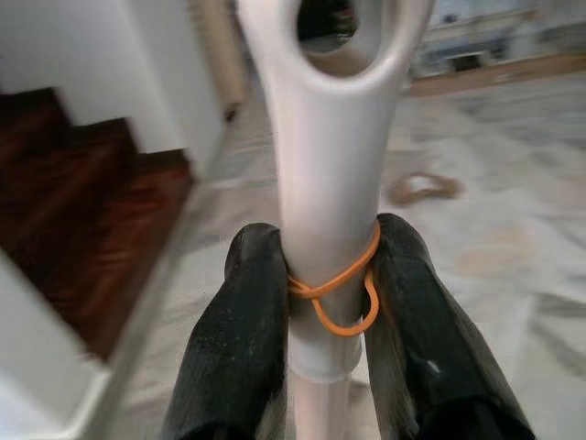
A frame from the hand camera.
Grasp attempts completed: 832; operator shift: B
- Based on this photo, what's the distance between the spot near 330,174 and pixel 307,204? Roughly is fine. Reply in plain English.
- The vector from the spot near 330,174 to pixel 307,204 has a length of 8 mm.
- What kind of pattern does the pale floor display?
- Marble-like grey veining
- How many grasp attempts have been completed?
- A total of 832 grasp attempts have been completed.
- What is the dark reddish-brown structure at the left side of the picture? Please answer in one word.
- Stairs
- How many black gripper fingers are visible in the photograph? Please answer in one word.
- Two
